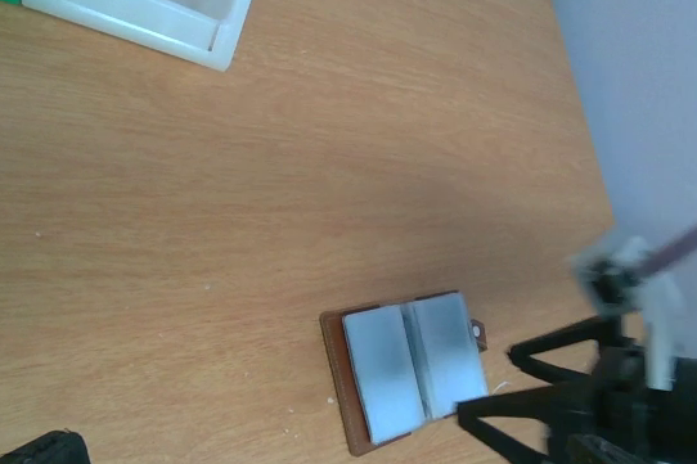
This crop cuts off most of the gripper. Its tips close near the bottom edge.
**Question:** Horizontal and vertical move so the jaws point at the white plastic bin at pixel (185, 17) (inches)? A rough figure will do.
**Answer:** 3 inches left; 3 inches up

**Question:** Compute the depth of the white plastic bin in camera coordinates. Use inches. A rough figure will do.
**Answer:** about 12 inches

